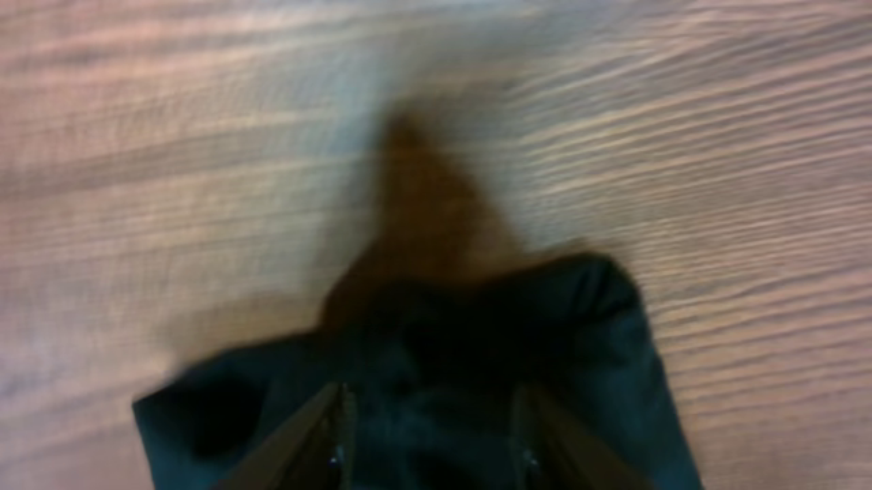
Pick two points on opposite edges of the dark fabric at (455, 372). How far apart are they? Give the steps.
Real size ≈ 21.1 cm
Edges: (188, 372), (662, 372)
Size in the image = 662 − 188 = 474 px
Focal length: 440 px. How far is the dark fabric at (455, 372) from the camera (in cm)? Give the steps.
Depth = focal length × real size / size in the image = 440 × 21.1 / 474 = 19.6 cm
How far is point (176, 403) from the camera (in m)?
0.195
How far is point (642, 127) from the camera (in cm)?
15.0
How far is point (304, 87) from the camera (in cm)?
14.6
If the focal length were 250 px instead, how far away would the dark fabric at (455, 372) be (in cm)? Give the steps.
Depth = focal length × real size / size in the image = 250 × 21.1 / 474 = 11.1 cm
